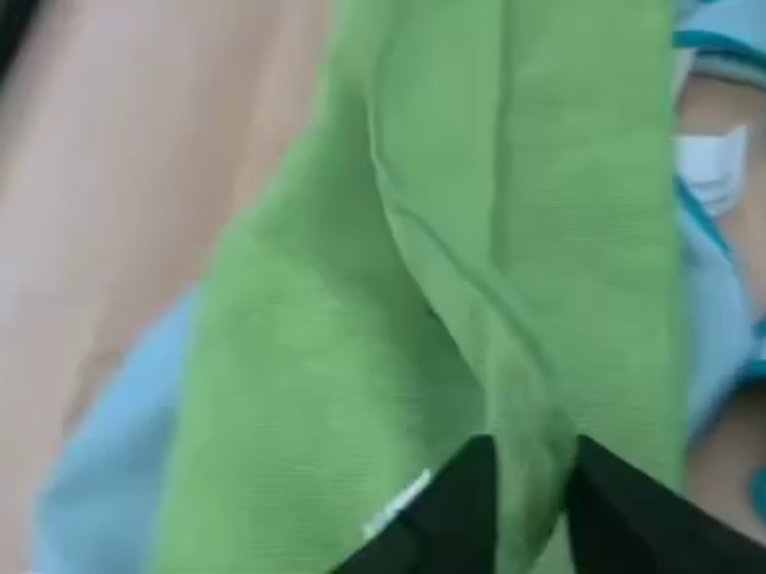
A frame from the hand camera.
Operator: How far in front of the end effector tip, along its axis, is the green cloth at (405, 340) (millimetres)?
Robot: 81 millimetres.
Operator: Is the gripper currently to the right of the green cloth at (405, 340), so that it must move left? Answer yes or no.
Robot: Yes.
